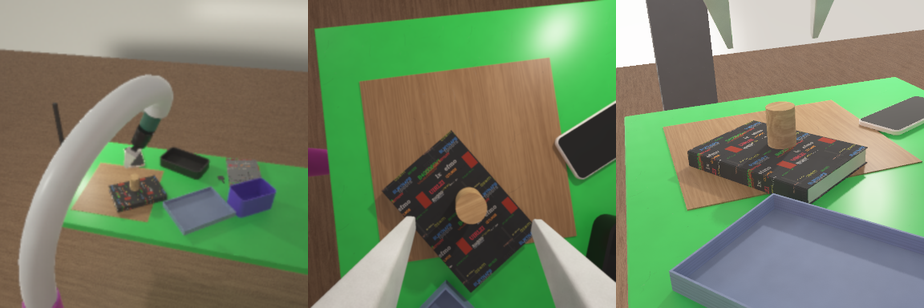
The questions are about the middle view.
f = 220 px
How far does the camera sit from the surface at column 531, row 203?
Around 33.2 centimeters.

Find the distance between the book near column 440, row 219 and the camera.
It's about 30.6 centimeters away.

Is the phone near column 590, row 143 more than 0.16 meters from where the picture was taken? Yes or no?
Yes.

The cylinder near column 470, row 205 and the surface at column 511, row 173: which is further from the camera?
The surface at column 511, row 173 is more distant.

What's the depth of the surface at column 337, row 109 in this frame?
About 32.9 centimeters from the camera.

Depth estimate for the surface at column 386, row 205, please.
The surface at column 386, row 205 sits about 32.6 centimeters away.

